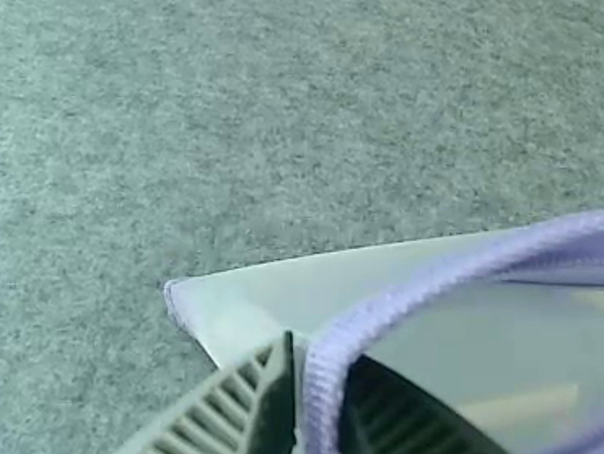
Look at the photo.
Query: What is the depth value of point [132, 28]?
Result: about 39.7 centimetres
Query: whats closer to the camera point [95, 440] or point [477, 227]
Result: point [95, 440]
Query: Say which is more distant from the camera: point [194, 83] or point [113, 358].
Result: point [194, 83]
Query: Does the camera see point [264, 428] at a greater distance than point [290, 122]? True or false?
Result: false
Query: Straight-line distance, point [113, 358] to point [477, 227]?
Result: about 17.7 centimetres
